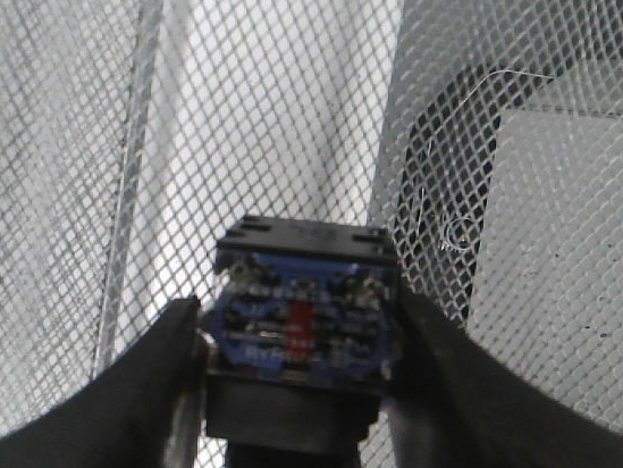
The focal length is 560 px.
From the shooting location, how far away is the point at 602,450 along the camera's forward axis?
2.67 inches

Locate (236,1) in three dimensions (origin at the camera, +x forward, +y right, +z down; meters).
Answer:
(0.214, -0.029, -0.091)

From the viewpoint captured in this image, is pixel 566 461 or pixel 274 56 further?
pixel 274 56

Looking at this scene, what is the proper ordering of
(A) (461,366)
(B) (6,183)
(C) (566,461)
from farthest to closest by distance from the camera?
(B) (6,183)
(A) (461,366)
(C) (566,461)

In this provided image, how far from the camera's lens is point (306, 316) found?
0.338ft

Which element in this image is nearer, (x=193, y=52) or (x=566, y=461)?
(x=566, y=461)

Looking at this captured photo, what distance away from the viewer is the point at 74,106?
0.21 metres

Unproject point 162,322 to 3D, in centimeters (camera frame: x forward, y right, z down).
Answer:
(10.5, -2.8, 1.6)

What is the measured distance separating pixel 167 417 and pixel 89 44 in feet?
0.56

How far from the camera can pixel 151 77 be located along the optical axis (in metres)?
0.21

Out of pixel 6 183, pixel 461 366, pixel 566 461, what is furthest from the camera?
pixel 6 183

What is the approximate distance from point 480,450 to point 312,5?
189 mm

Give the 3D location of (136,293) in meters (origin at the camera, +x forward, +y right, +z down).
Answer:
(0.227, -0.071, 0.024)

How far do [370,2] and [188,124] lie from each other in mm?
87

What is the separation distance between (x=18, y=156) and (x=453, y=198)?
0.19m

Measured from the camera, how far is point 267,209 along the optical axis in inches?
8.91

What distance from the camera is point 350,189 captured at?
0.23m

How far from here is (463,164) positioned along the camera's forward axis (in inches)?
10.64

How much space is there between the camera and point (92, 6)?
0.681 feet

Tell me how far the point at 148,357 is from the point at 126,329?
0.491 ft

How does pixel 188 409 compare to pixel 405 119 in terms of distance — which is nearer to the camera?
pixel 188 409

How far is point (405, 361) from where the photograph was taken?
0.10 meters

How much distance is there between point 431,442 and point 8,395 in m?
0.20
